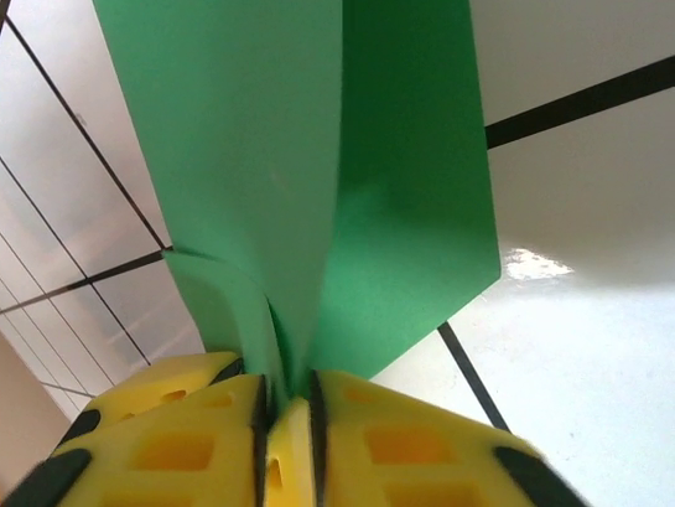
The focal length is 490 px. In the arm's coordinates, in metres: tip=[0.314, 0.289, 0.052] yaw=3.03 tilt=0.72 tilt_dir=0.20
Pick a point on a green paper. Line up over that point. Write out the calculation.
Green paper: at (230, 310)
Going straight down, the gripper lands at: (366, 310)
Error right in the picture: about -0.037 m
Error up in the picture: about -0.020 m
Picture right, in the arm's axes = (cos(yaw), sin(yaw)) = (cos(3.03), sin(3.03)) = (-0.994, 0.111)
Picture up, in the arm's axes = (-sin(yaw), cos(yaw)) = (-0.111, -0.994)
Move = error right * picture right + error up * picture up = -0.037 * (-0.994, 0.111) + (-0.020) * (-0.111, -0.994) = (0.039, 0.016) m
Target = tip + move = (0.314, 0.289) + (0.039, 0.016) = (0.353, 0.305) m
Distance to move = sqrt(0.039^2 + 0.016^2) = 0.042 m
Lined up to begin with (within 0.02 m)? 0.042 >= 0.02, so no
